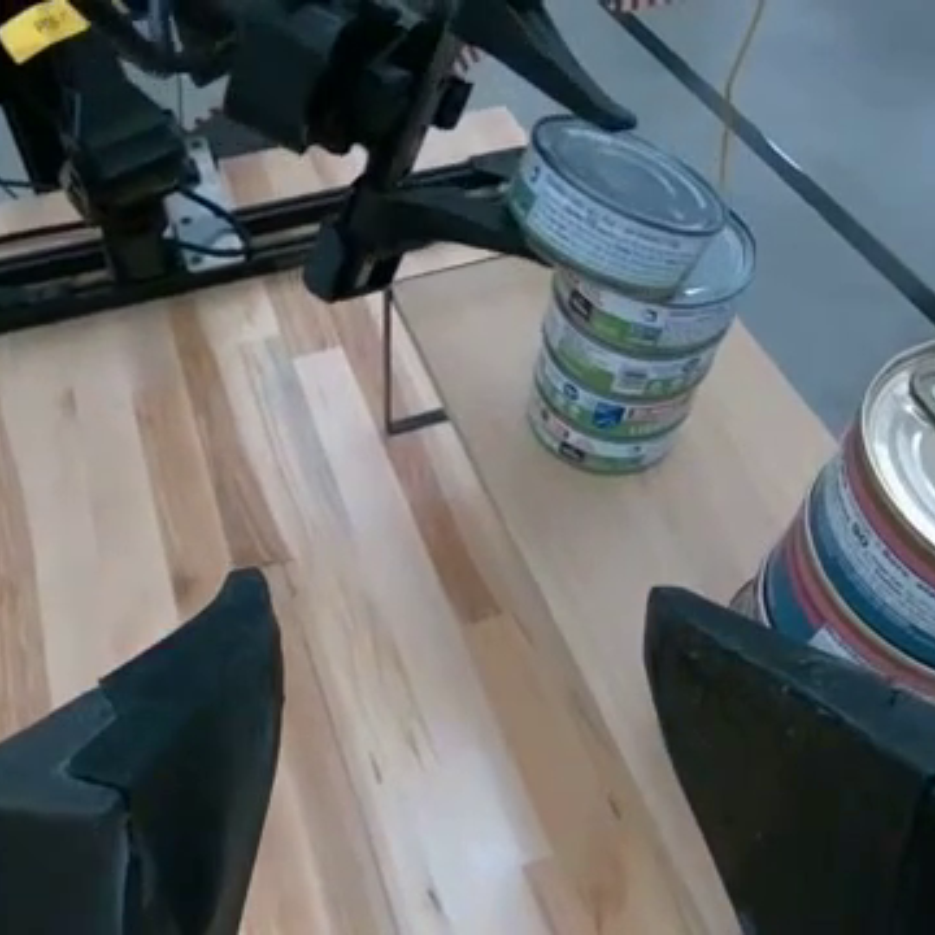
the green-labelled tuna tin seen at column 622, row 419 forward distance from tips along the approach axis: 0.302 m.
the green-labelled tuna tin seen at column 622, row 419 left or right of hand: Right.
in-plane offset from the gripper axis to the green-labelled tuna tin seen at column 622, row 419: Right: 0.100 m / down: 0.064 m.
